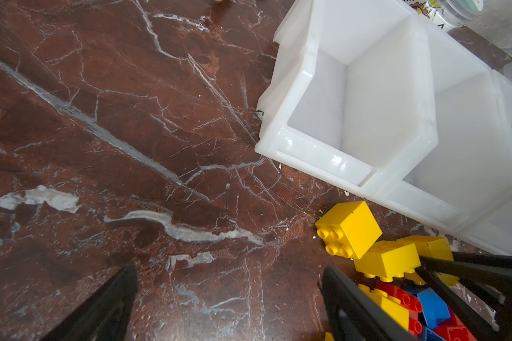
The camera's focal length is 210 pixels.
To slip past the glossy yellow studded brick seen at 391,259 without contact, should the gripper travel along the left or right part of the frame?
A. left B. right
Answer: A. left
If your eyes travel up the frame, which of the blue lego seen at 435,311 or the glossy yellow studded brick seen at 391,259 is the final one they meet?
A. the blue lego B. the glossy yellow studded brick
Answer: B. the glossy yellow studded brick
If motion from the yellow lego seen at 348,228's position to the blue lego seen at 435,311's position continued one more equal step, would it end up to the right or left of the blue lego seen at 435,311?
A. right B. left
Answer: A. right
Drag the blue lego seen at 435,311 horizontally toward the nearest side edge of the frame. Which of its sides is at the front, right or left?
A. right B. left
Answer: A. right
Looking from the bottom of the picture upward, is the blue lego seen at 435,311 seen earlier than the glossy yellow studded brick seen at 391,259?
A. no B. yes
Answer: B. yes
